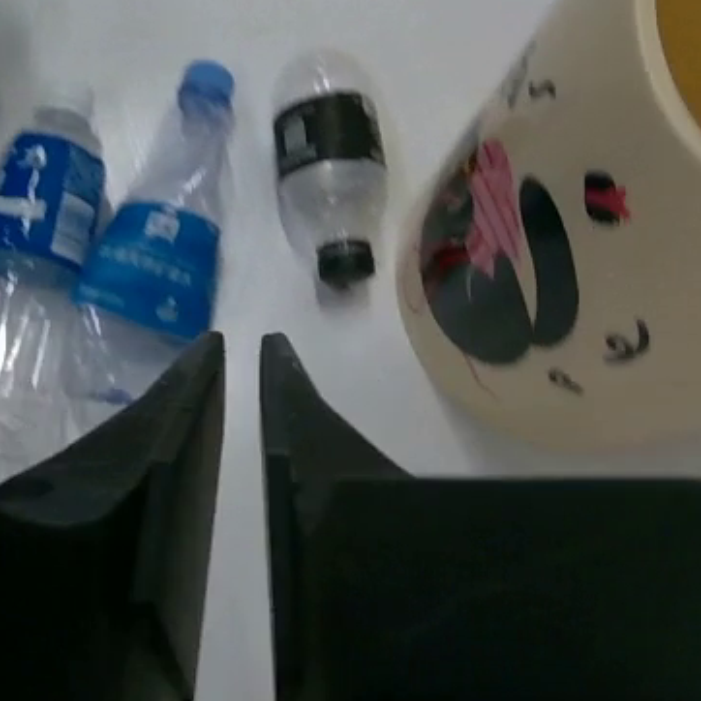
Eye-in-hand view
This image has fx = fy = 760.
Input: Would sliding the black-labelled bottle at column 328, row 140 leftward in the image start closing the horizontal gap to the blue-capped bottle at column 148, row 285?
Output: yes
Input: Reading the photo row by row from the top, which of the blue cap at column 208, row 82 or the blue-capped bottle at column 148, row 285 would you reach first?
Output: the blue cap
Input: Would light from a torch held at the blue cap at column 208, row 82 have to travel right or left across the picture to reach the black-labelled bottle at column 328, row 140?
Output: right
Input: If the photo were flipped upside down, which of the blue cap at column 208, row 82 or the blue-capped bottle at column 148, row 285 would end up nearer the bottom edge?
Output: the blue cap
